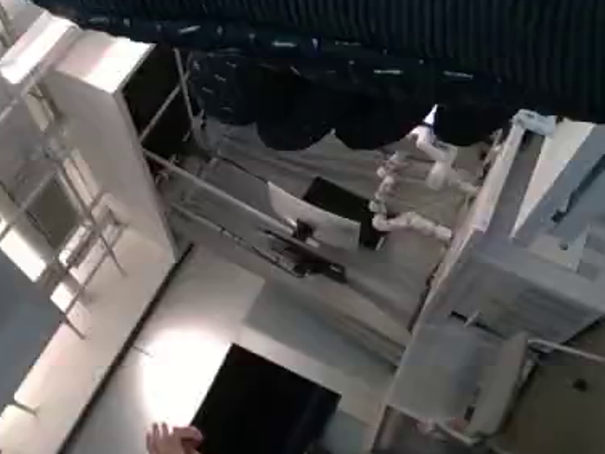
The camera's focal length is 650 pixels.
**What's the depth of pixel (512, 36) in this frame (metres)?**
0.067 metres

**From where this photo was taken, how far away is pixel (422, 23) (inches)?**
2.7 inches

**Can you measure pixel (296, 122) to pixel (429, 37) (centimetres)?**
6.0 centimetres

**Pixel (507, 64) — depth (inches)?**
2.7 inches

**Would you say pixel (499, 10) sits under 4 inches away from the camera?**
yes

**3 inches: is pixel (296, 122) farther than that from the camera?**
yes

